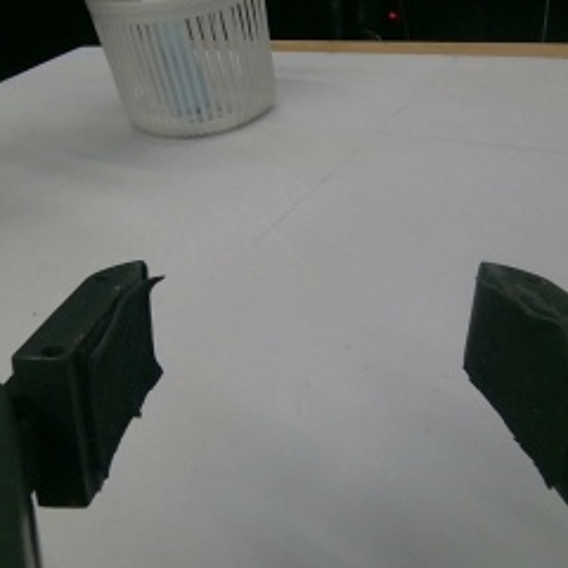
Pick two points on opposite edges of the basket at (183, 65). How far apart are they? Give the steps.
Real span ~ 11.9 cm
Opposite edges: (110, 68), (273, 68)
Span in the image = 273 - 110 = 163 px
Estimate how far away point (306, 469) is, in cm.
16.1
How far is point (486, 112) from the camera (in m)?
0.325
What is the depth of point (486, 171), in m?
0.271
